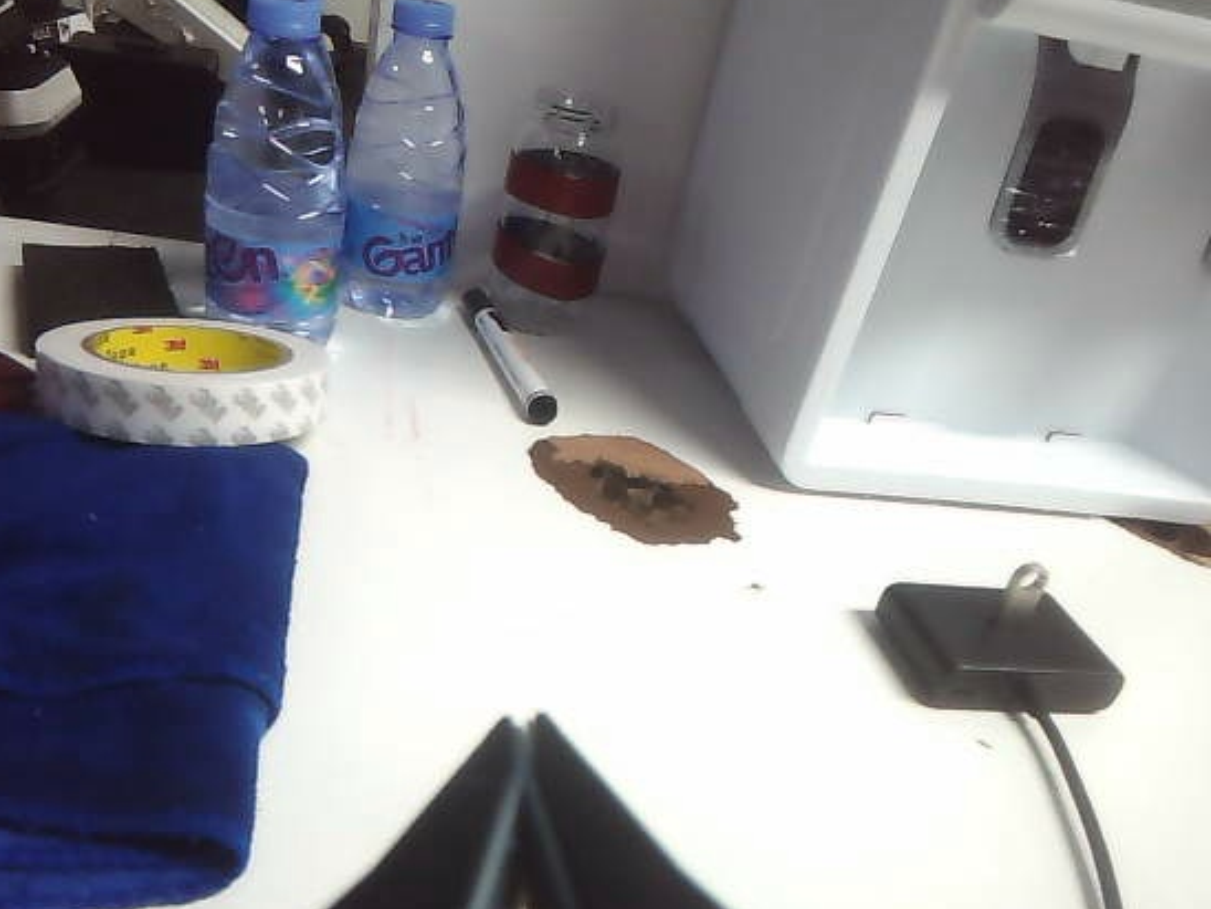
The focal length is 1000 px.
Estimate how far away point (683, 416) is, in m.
0.520
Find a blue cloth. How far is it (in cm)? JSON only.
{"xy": [45, 607], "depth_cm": 28.6}
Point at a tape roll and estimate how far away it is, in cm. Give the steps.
Pixel: (191, 383)
Edges: (38, 382), (323, 382)
Size in the image = 323 - 38 = 285 px
True size ~ 10.9 cm
Depth = focal length * true size / size in the image = 1000 * 10.9 / 285 = 38.2 cm
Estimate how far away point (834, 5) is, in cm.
45.3
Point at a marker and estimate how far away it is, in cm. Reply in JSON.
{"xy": [535, 401], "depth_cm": 50.1}
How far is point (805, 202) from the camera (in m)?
0.463
